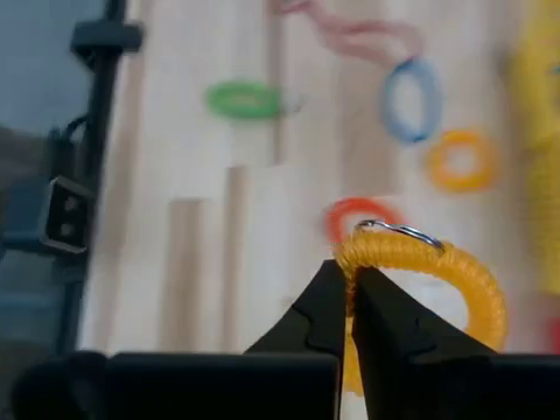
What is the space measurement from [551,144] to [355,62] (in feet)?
0.538

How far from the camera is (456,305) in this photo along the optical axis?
256mm

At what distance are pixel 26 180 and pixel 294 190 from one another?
17.4 centimetres

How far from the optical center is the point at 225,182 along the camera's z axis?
0.973 feet

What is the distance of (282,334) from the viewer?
64 millimetres

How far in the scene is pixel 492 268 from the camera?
10.22 inches

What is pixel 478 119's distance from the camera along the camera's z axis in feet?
0.964

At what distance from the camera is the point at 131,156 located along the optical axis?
310 millimetres

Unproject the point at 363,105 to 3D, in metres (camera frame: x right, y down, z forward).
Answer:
(0.069, -0.085, 0.306)

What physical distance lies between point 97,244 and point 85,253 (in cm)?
1.1

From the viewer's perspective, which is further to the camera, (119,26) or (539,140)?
(119,26)

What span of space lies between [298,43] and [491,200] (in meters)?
0.205

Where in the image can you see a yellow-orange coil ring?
(468, 286)

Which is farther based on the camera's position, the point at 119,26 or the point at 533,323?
the point at 119,26

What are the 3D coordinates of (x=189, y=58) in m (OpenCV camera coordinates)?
(-0.077, -0.130, 0.332)

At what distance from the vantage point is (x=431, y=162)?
0.285m

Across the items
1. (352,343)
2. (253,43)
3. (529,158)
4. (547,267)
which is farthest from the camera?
(253,43)

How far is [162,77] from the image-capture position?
329 millimetres
